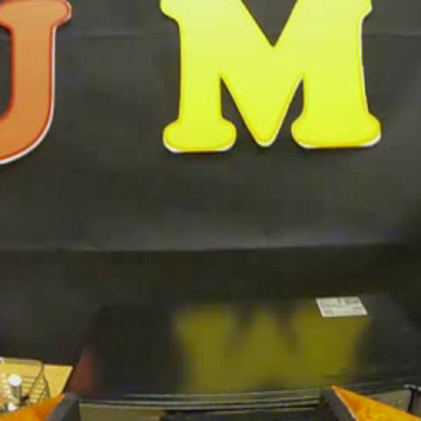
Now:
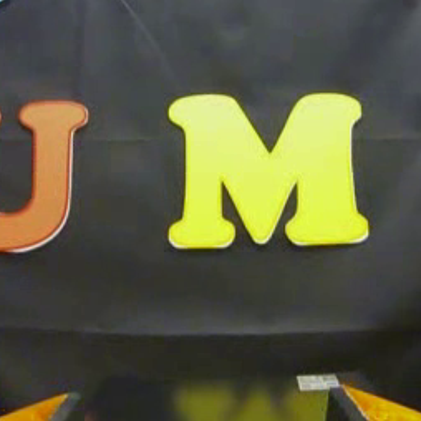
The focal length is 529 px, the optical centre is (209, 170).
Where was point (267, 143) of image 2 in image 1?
[270, 36]
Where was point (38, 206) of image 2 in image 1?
[18, 112]
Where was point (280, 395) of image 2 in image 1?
[288, 319]
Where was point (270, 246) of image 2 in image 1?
[275, 148]
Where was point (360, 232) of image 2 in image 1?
[372, 135]
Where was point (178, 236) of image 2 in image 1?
[173, 138]
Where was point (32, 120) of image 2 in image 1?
[9, 18]
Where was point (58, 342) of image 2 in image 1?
[45, 263]
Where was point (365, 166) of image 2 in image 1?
[376, 63]
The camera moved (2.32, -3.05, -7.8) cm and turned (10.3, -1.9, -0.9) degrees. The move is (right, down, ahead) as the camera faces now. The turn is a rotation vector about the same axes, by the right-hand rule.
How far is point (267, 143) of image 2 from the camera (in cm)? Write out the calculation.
Same point in image 1: (270, 36)
Lens distortion: too large to triangulate
Depth ~ 86.9 cm
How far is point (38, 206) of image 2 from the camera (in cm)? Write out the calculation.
Same point in image 1: (18, 112)
Lens distortion: too large to triangulate
Depth ~ 83.3 cm
